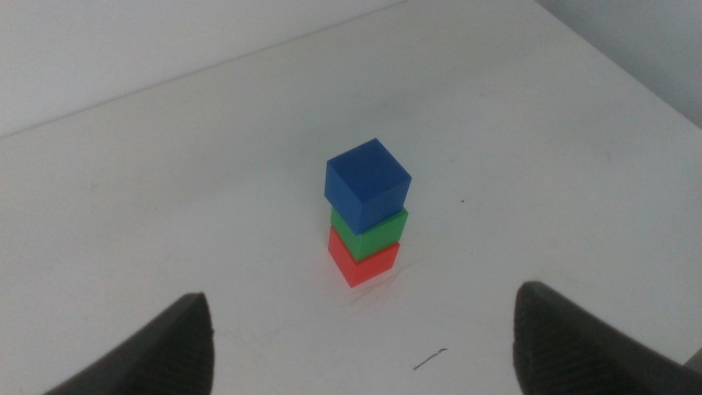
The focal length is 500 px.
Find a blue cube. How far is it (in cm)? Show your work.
Position in the image: (366, 185)
Opposite edges: (348, 151), (386, 219)
Apparent span = sqrt((386 - 348)**2 + (219 - 151)**2) = 78 px
Real span ~ 6.6 cm
Depth = focal length * real span / apparent span = 500 * 6.6 / 78 = 42.3 cm
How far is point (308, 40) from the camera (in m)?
0.748
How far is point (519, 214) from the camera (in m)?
0.573
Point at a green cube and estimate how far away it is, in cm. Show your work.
Position in the image: (366, 243)
Opposite edges: (339, 234), (400, 234)
Apparent span = 400 - 339 = 61 px
Real span ~ 5.7 cm
Depth = focal length * real span / apparent span = 500 * 5.7 / 61 = 46.7 cm
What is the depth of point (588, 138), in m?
0.652
